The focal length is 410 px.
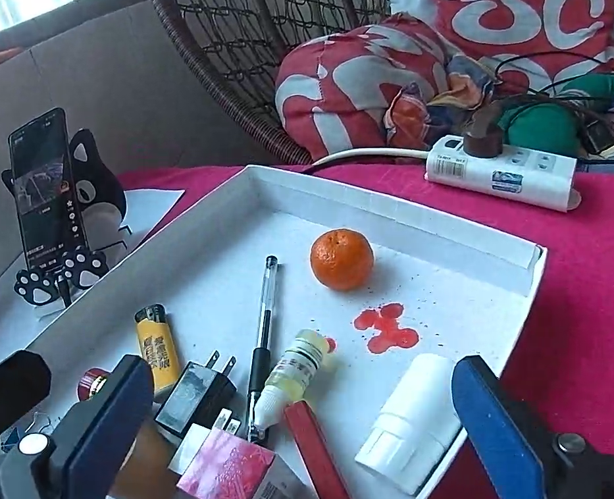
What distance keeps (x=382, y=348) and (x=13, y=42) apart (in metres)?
0.583

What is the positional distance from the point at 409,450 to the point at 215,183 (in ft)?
1.167

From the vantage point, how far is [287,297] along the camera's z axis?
27.5cm

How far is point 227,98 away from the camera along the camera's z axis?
0.432m

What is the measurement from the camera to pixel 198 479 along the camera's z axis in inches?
5.53

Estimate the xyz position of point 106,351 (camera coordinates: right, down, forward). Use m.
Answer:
(-0.150, 0.077, 0.272)

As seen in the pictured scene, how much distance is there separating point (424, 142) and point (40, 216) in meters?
0.392

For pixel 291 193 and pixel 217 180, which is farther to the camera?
pixel 217 180

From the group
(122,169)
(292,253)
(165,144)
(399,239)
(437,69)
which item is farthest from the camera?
(165,144)

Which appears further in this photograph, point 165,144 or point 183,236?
point 165,144

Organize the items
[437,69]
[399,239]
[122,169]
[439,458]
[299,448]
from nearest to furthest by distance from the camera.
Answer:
[439,458], [299,448], [399,239], [437,69], [122,169]

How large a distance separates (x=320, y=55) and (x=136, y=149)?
0.339m

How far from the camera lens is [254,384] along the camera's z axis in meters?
0.220

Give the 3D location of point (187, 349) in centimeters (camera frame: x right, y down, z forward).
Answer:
(-8.0, 6.8, 25.9)

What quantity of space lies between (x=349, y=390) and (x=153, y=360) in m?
0.126

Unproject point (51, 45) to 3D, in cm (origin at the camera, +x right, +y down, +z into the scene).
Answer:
(-35.4, -28.4, 43.0)

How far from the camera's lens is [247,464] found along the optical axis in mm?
142

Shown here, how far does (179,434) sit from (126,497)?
0.153ft

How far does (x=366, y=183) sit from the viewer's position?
1.199 ft

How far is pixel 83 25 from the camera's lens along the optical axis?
47.1 centimetres

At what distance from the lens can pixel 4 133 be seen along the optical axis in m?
0.393

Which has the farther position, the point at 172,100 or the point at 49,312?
the point at 172,100

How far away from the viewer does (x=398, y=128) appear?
1.318 ft
